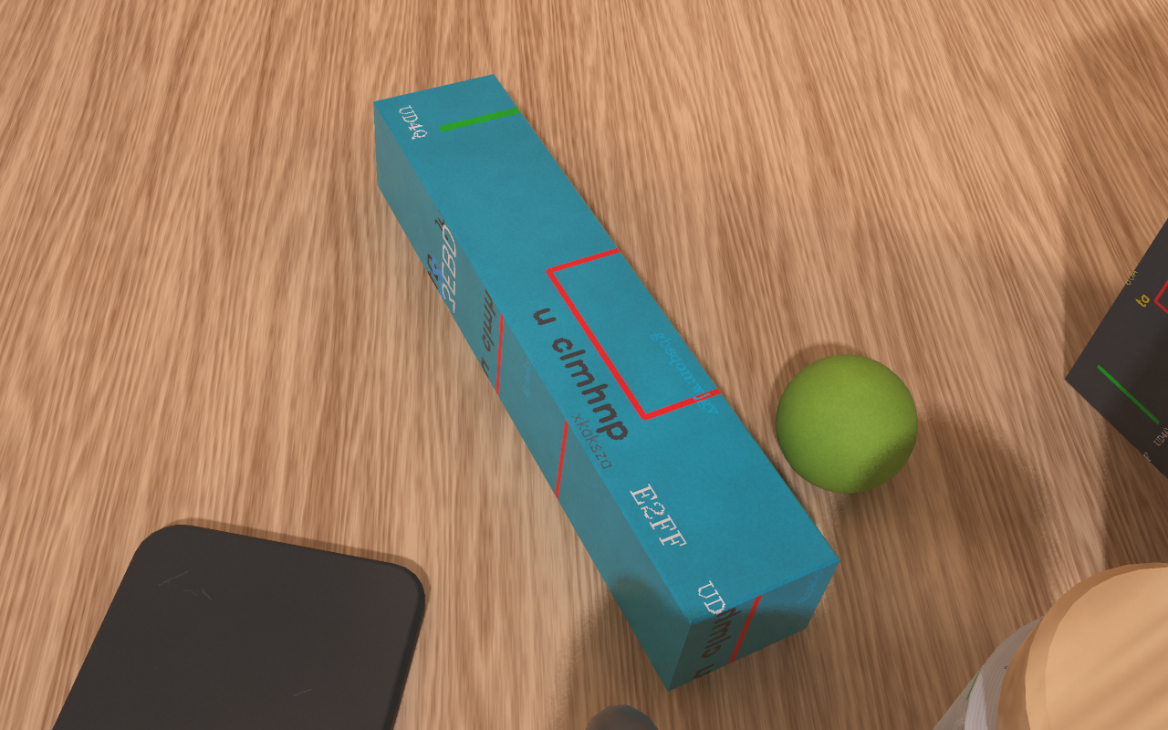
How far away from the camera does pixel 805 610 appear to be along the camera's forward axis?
310mm

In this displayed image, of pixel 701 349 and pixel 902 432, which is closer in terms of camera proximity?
pixel 902 432

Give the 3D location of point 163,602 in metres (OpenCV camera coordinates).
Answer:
(-0.106, 0.060, 0.301)

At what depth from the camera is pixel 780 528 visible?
0.976 ft

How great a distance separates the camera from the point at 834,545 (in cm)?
34.0

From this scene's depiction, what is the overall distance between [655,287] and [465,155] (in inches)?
3.01

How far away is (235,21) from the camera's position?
0.470 m

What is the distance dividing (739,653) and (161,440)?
0.172 metres

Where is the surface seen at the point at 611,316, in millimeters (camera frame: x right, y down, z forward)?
(8, -14, 338)

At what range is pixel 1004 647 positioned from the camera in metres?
0.189

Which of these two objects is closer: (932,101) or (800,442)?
(800,442)

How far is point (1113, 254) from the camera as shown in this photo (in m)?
0.432

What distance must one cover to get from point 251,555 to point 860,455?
164 mm

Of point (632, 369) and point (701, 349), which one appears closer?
point (632, 369)

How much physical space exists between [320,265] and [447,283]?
47 millimetres

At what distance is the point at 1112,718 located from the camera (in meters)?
0.162

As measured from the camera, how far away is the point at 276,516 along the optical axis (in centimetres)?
32.9

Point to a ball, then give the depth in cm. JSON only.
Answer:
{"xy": [846, 423], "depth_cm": 32.4}
